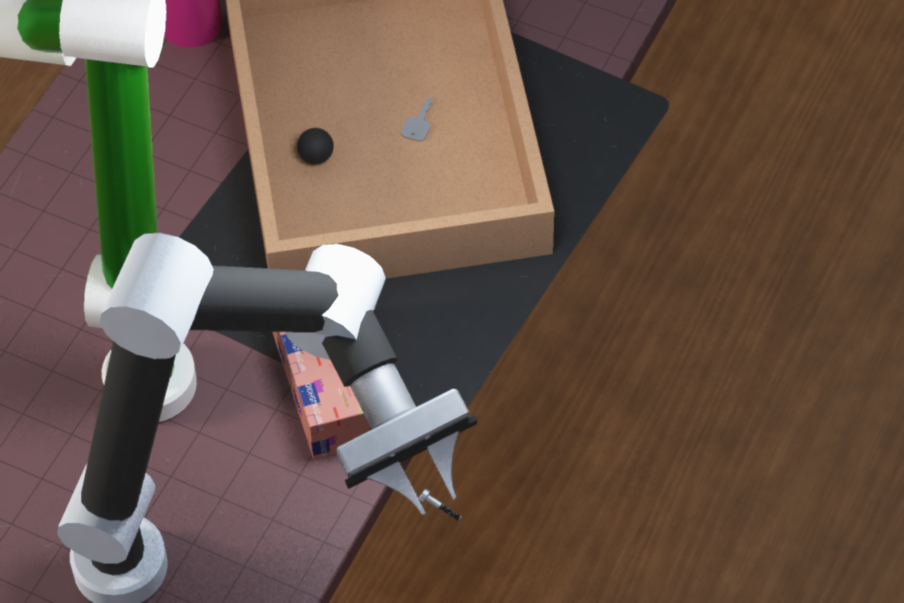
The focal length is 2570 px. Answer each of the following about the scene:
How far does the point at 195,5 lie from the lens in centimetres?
284.4

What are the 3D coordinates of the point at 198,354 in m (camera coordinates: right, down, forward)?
(-0.263, 0.055, 2.660)

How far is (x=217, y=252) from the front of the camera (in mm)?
2734

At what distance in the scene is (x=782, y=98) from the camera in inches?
146.44

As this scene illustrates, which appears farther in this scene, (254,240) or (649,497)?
(649,497)

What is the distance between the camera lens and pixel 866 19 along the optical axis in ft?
12.48

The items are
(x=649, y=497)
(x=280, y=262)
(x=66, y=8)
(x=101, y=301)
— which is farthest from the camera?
(x=649, y=497)

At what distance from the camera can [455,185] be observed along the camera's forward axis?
2.78m

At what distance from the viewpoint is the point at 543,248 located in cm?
271.6

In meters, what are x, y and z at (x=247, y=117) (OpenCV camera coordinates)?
(-0.219, -0.196, 2.743)

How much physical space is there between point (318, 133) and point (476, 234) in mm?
224

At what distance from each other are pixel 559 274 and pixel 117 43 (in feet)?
4.50

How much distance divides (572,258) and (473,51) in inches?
28.54

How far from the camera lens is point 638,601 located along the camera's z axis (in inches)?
128.09

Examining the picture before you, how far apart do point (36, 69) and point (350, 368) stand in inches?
65.90

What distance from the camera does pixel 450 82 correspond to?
9.385ft

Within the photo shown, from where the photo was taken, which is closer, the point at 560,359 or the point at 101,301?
the point at 101,301
